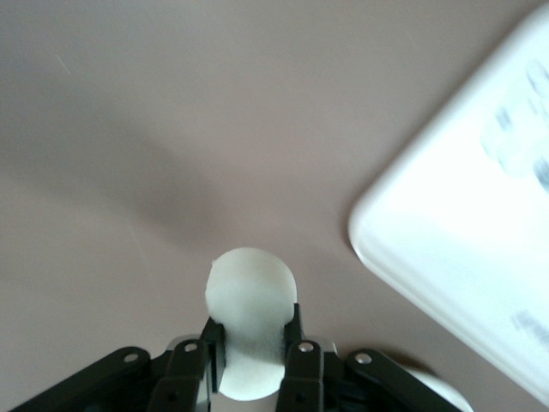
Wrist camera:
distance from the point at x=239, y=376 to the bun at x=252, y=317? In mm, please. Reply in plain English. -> About 27 mm apart.
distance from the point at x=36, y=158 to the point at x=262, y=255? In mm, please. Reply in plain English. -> About 194 mm apart.
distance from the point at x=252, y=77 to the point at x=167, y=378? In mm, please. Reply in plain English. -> About 187 mm apart.
